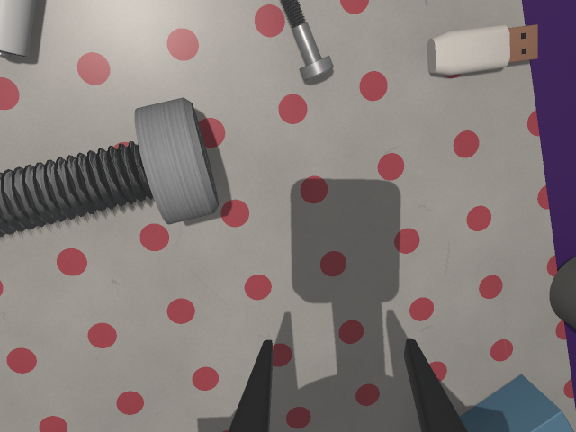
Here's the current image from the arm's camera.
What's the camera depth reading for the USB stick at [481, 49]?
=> around 17.7cm
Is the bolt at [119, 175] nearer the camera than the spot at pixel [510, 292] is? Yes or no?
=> yes
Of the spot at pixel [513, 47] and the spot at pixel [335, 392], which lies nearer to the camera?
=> the spot at pixel [513, 47]
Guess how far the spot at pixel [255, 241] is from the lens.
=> around 19.1cm
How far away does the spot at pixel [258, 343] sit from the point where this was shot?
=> around 20.1cm
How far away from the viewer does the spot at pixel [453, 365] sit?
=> around 21.7cm
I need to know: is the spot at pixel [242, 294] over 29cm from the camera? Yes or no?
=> no
